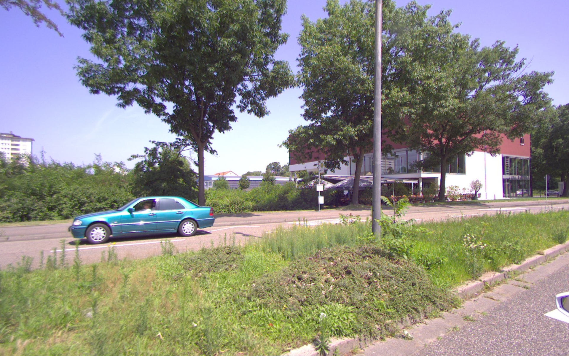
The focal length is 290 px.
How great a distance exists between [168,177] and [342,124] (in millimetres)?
12241

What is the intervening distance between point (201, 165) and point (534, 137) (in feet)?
238

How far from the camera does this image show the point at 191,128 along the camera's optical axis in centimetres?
1624

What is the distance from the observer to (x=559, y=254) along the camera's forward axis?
615 cm

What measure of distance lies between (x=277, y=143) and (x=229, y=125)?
584cm

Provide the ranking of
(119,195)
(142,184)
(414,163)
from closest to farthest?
(142,184)
(119,195)
(414,163)

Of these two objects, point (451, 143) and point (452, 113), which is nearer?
point (452, 113)

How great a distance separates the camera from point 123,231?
9352 mm

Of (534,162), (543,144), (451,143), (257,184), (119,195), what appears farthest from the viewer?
(534,162)

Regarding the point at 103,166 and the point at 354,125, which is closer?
the point at 354,125

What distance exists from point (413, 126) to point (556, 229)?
64.9 feet

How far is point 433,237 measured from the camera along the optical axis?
19.3 feet

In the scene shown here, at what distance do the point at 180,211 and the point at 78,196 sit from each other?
1382 cm

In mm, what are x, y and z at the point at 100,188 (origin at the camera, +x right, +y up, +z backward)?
(-13255, -737, -21058)

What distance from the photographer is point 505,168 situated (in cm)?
5081

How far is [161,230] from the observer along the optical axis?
1088 cm

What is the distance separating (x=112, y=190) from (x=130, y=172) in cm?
315

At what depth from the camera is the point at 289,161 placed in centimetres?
6917

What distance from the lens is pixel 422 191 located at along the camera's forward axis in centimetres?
3398

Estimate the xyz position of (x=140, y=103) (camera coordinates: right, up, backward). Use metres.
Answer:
(-7.15, 3.55, -14.55)

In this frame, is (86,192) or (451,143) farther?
(451,143)

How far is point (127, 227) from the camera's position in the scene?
9.38m

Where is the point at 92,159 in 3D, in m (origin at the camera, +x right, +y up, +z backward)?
(-17.93, 1.67, -27.36)
